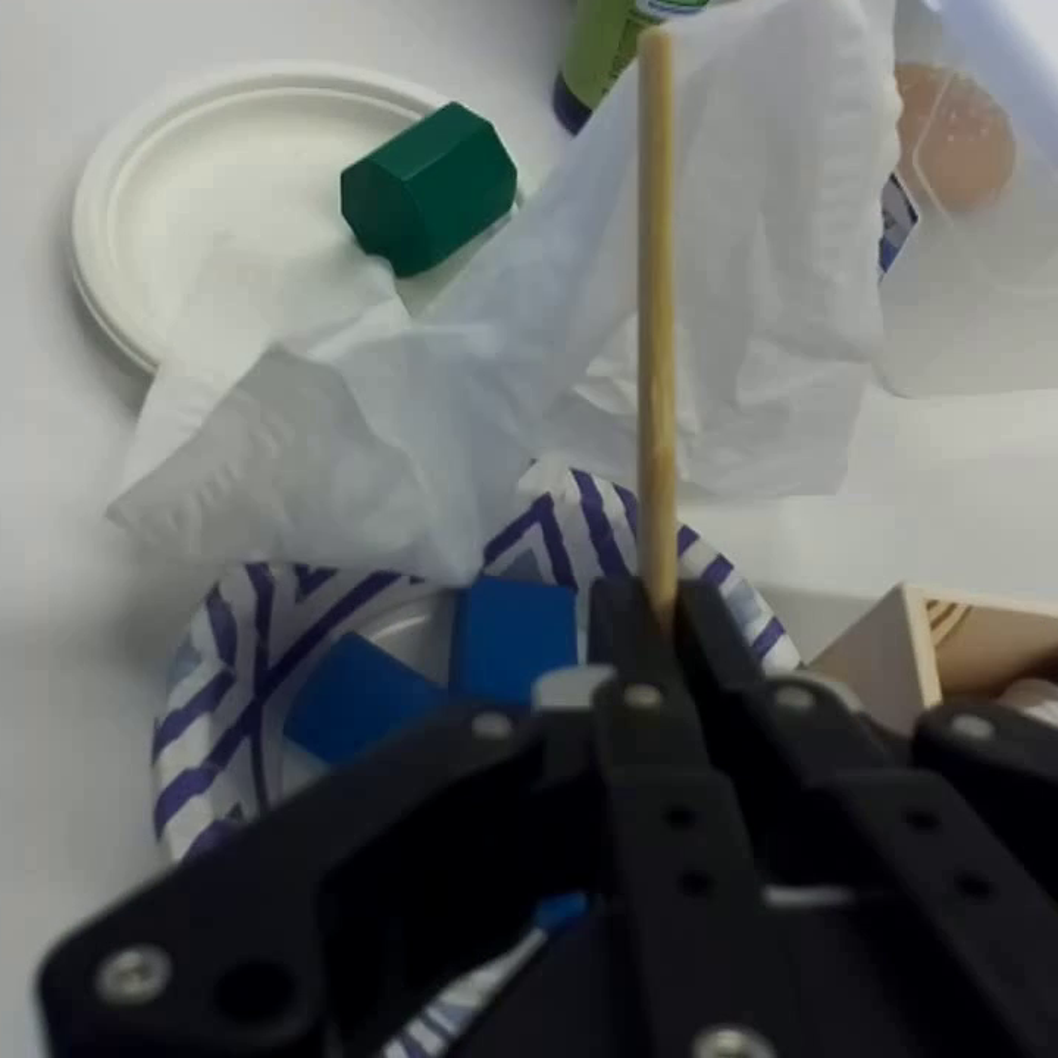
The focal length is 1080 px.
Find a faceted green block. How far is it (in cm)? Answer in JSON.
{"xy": [426, 193], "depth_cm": 32.2}
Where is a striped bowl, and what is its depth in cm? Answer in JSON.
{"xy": [191, 766], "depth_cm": 22.2}
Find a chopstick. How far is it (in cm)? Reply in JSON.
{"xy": [659, 324], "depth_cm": 16.5}
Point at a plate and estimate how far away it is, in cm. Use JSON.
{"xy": [213, 177], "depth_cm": 35.1}
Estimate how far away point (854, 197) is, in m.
0.19
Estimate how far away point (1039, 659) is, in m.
0.26
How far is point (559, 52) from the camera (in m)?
0.43
